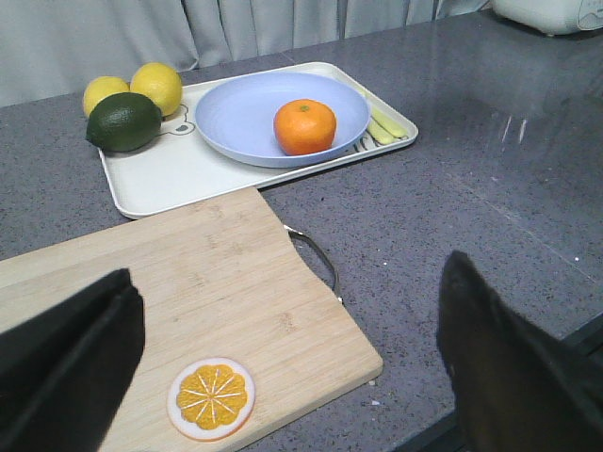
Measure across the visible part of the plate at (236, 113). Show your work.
True span ≈ 21.9 cm
Edge pixels: (196, 119), (369, 119)
Apparent span = 369 - 196 = 173 px
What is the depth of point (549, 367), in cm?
7.0
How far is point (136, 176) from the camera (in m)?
0.534
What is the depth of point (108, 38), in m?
0.682
